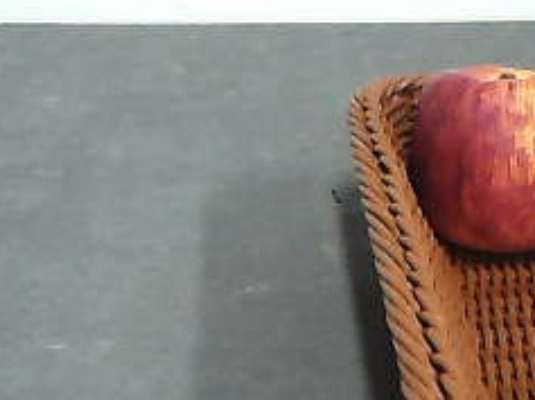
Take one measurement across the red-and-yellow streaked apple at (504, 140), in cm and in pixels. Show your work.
Real span ≈ 6.7 cm
Edges: (504, 68), (504, 251)
Span in the image = 251 - 68 = 183 px
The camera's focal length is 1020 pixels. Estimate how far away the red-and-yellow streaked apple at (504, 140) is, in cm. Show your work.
Depth = focal length · real span / span in the image = 1020 · 6.7 / 183 = 37.3 cm
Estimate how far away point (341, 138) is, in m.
0.54
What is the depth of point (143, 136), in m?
0.54
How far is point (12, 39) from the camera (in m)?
0.68
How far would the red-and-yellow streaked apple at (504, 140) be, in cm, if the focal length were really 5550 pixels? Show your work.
Depth = focal length · real span / span in the image = 5550 · 6.7 / 183 = 203.2 cm
